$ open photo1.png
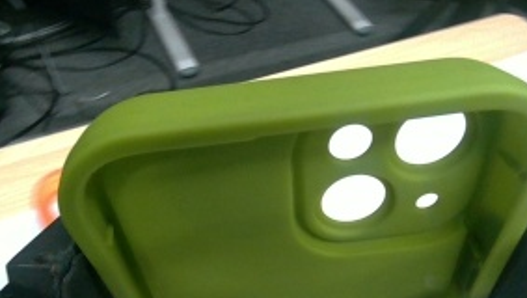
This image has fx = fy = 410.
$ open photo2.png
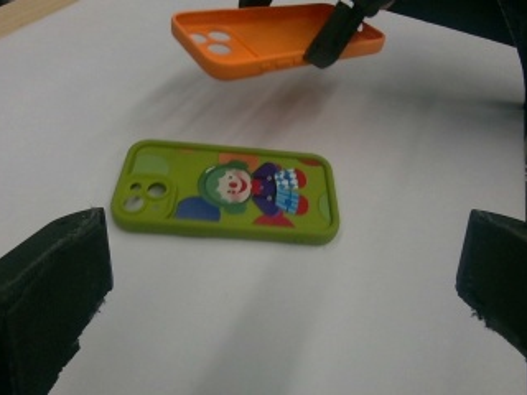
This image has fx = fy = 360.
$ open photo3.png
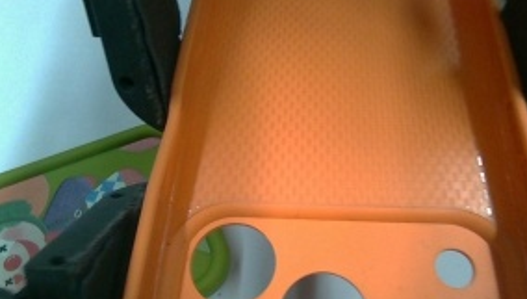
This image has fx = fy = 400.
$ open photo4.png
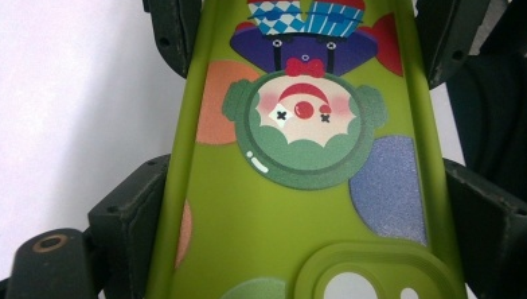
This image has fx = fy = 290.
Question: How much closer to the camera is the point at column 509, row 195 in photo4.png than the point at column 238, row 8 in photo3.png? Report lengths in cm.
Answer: 4.0

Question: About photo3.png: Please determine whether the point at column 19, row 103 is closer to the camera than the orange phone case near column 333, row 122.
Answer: No.

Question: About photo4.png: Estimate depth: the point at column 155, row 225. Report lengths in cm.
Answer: 7.0

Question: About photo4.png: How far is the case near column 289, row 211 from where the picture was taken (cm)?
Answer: 6.9

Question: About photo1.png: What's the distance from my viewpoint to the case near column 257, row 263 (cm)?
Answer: 7.8

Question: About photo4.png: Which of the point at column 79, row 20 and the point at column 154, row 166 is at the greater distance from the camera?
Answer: point at column 79, row 20

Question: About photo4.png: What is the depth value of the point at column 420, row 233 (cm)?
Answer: 6.7

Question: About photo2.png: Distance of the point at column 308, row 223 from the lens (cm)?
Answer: 23.8

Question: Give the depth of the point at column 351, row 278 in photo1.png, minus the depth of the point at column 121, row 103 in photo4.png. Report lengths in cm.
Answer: -10.0

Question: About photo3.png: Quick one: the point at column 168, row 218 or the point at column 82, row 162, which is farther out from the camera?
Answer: point at column 82, row 162

